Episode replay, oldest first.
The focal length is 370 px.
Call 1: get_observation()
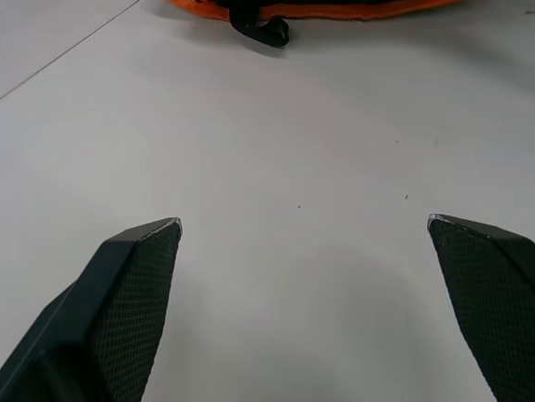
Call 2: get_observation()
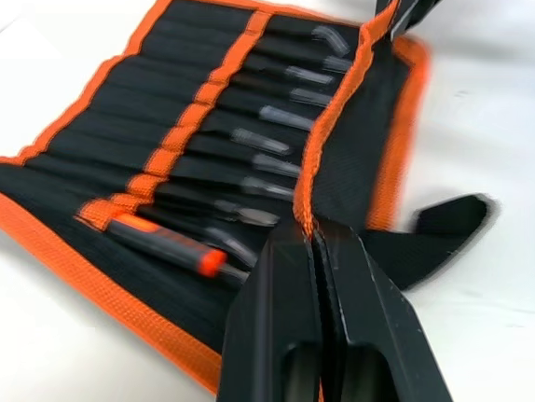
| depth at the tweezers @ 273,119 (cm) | 16.6 |
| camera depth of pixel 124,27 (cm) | 21.2 |
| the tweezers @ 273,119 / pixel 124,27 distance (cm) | 11.7 |
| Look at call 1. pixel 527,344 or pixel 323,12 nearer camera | pixel 527,344 |
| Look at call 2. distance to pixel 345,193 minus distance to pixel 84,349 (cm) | 2.4 |
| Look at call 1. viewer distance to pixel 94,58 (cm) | 21.1 |
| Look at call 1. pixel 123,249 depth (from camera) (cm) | 7.1 |
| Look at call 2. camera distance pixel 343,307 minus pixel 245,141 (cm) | -9.9 |
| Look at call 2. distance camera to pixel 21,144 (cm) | 16.3 |
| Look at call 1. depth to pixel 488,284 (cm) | 7.4 |
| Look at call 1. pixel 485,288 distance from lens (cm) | 7.5 |
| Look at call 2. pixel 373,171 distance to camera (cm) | 14.3 |
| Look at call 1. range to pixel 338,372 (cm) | 10.1 |
